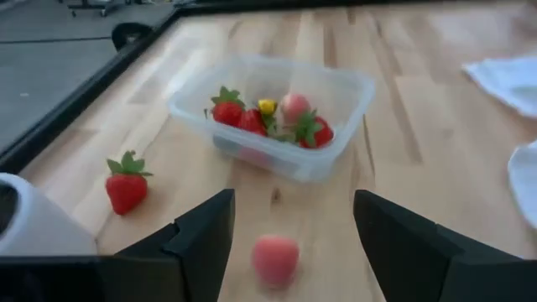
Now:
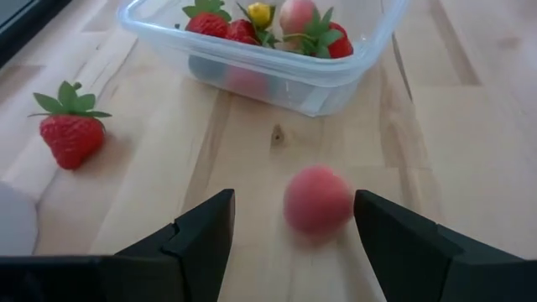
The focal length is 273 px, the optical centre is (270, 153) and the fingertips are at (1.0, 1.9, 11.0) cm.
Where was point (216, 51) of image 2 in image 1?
[233, 136]
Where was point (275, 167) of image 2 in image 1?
[273, 219]
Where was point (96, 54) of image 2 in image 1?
[139, 123]
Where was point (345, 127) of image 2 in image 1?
[325, 191]
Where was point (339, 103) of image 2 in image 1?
[321, 174]
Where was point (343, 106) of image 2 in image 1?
[324, 177]
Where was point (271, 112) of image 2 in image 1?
[272, 178]
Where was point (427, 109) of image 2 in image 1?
[385, 180]
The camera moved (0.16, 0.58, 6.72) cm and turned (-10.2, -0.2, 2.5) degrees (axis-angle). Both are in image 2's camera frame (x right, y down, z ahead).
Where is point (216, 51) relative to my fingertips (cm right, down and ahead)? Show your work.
Same point in image 1: (233, 136)
Lens distortion: small
With the camera's turn undone = (233, 136) rotated by (10.2, 0.2, -2.5) degrees = (231, 88)
Shift in y = 88 - 51 = 37 px
Pixels from centre = 88 - 153 = -65 px
Depth = (focal length * move down - pixels from centre * move ahead) / shift = (273 * 0.58 - (-65) * 6.72) / 37 = (158.34 - (-436.8)) / 37 = 595.14 / 37 = 16.1 cm
Right of the camera = (x - centre x) * depth / focal length = (216 - 270) * 16.1 / 273 = -3.2 cm
Down from the camera = (y - centre y) * depth / focal length = (51 - 153) * 16.1 / 273 = -6.0 cm
Offset = (right, down, depth) - fingertips = (-3.2, -6.0, 16.1) - (1.0, 1.9, 11.0) = (-4.2, -7.9, 5.1) cm
Between the fingers? no
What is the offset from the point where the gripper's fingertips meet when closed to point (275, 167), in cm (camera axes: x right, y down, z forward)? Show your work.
Same point in image 1: (273, 219)
Lens distortion: small
With the camera's turn undone = (273, 219) rotated by (10.2, 0.2, -2.5) degrees = (276, 169)
Shift in y = 169 - 167 = 2 px, too small to triangulate
Depth by eye: about 16.2 cm
Right of the camera = (x - centre x) * depth / focal length = (275 - 270) * 16.2 / 273 = 0.3 cm
Down from the camera = (y - centre y) * depth / focal length = (167 - 153) * 16.2 / 273 = 0.8 cm
Offset = (right, down, depth) - fingertips = (0.3, 0.8, 16.2) - (1.0, 1.9, 11.0) = (-0.7, -1.1, 5.2) cm
Between the fingers? no
